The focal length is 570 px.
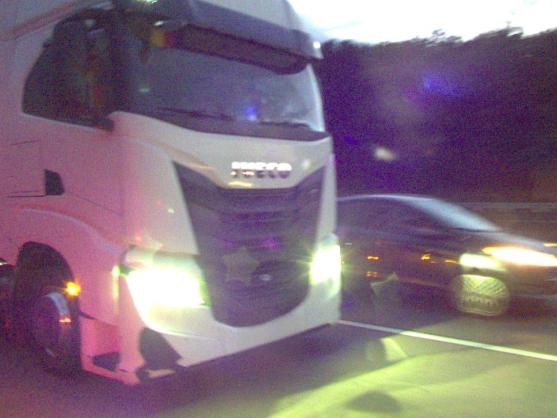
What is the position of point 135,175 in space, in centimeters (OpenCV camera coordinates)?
(-155, -36, 621)

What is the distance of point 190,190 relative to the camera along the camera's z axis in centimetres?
675

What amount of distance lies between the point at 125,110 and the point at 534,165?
35.1m

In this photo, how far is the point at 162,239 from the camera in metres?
6.41

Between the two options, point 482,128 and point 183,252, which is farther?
point 482,128

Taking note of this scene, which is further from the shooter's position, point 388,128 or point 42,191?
point 388,128

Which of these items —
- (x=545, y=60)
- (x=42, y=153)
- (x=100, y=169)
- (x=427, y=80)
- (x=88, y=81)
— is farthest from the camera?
(x=427, y=80)

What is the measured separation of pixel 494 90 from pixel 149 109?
118 feet

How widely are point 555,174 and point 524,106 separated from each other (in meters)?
5.72

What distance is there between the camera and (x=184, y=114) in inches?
272

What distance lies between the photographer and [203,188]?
695 cm

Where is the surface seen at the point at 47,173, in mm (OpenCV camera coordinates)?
(-2254, -340, 5572)

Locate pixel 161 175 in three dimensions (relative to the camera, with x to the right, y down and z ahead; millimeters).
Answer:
(-1325, -375, 6447)

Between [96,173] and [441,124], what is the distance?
37.0m

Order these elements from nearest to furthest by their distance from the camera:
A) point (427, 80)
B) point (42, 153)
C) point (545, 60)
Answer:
1. point (42, 153)
2. point (545, 60)
3. point (427, 80)

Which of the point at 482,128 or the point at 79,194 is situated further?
the point at 482,128

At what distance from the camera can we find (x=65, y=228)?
556cm

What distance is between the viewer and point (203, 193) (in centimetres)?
696

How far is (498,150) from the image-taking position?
3823cm

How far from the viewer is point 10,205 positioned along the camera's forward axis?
5373 millimetres

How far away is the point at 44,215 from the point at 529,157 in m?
36.5

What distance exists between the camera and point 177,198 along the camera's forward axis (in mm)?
6505

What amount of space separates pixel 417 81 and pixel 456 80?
303 cm
